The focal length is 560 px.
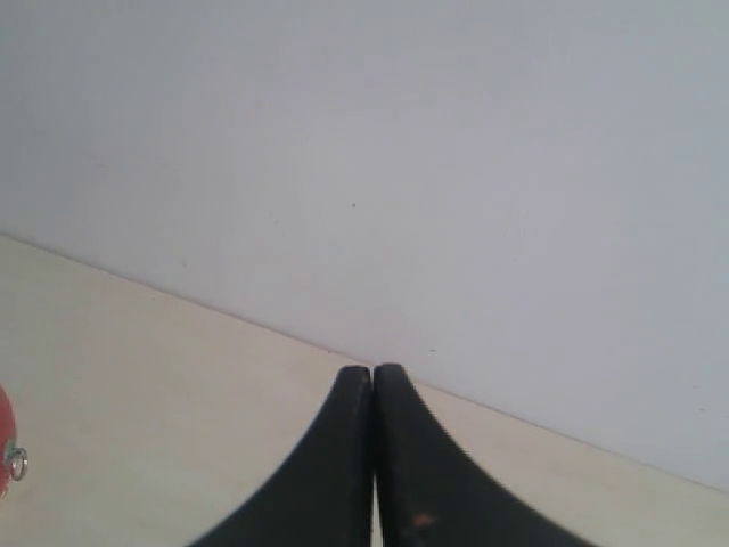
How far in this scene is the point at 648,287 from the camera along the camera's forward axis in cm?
41.2

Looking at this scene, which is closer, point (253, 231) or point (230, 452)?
point (230, 452)

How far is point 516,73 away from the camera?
362 millimetres

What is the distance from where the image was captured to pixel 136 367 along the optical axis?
49.5cm

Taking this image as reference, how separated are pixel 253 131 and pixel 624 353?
0.344 m

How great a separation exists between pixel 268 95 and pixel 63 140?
0.735 feet

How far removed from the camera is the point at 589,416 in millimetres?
494

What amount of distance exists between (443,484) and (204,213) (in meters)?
0.470

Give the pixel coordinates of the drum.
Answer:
(6, 443)

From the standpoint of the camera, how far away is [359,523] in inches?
2.60

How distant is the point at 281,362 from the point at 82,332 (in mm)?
183

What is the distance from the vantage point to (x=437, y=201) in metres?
0.429

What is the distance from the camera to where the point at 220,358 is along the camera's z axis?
0.518 meters

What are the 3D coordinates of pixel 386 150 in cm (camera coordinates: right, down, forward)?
(1.8, -7.5, 42.1)

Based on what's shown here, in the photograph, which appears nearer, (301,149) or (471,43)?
(471,43)

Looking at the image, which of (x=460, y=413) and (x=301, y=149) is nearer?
(x=301, y=149)

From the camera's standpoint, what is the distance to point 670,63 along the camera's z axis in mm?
332

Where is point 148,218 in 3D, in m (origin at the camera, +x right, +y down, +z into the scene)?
(-0.204, -0.032, 0.538)
